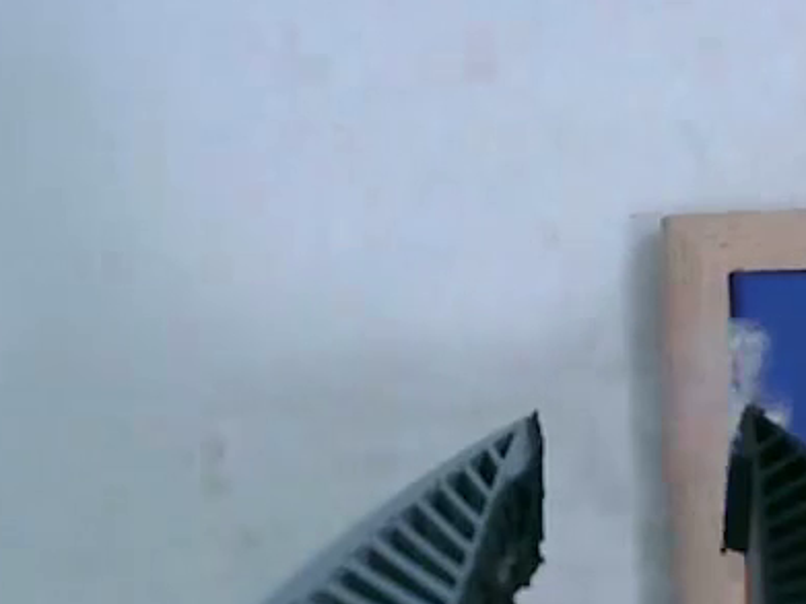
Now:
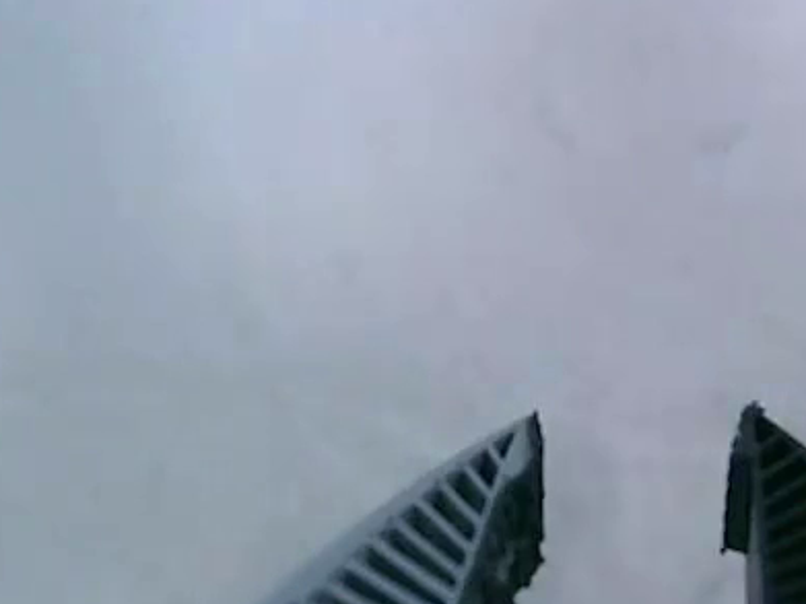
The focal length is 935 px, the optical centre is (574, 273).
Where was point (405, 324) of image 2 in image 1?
[174, 296]
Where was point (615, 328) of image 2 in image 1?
[398, 270]
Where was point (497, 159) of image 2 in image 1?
[252, 109]
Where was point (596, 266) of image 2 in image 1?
[371, 209]
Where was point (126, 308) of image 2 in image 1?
out of view
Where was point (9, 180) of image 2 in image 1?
out of view
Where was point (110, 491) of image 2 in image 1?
out of view
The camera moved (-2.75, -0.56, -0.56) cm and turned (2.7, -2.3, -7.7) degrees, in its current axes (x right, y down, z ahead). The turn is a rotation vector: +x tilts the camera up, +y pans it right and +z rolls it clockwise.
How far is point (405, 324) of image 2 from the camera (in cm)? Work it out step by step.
Match in image 1: (174, 296)
Lens distortion: small
With the camera's turn undone = (174, 296) rotated by (-2.7, 2.3, 7.7) degrees = (215, 289)
Parallax in x = 215 - 405 = -190 px
Pixels from centre = 215 - 574 = -359 px
Depth = (focal length · move right - pixels from centre · move ahead) / parallax = (935 · (-2.75) - (-359) · (-0.56)) / (-190) = (-2571.25 - 201.04) / (-190) = -2772.29 / (-190) = 14.6 cm
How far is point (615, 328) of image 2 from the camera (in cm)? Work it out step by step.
Match in image 1: (398, 270)
Lens distortion: small
With the camera's turn undone = (398, 270) rotated by (-2.7, 2.3, 7.7) degrees = (435, 293)
Parallax in x = 435 - 615 = -180 px
Pixels from centre = 435 - 574 = -139 px
Depth = (focal length · move right - pixels from centre · move ahead) / parallax = (935 · (-2.75) - (-139) · (-0.56)) / (-180) = (-2571.25 - 77.84) / (-180) = -2649.09 / (-180) = 14.7 cm
